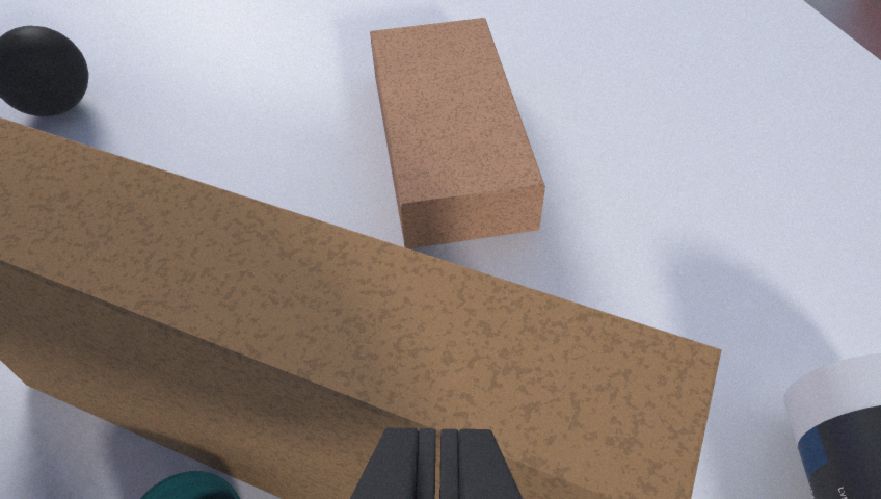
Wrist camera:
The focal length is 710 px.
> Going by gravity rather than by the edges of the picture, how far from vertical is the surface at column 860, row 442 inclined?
roughly 45°
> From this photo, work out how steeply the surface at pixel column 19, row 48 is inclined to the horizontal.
roughly 24°
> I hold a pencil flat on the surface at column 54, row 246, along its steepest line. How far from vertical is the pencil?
roughly 90°
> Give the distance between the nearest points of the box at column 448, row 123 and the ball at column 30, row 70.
roughly 0.130 meters
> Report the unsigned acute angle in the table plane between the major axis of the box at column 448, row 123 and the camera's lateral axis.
roughly 81°
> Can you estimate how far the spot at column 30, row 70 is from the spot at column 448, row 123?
roughly 0.180 meters
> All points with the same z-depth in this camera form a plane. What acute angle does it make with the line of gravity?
roughly 52°
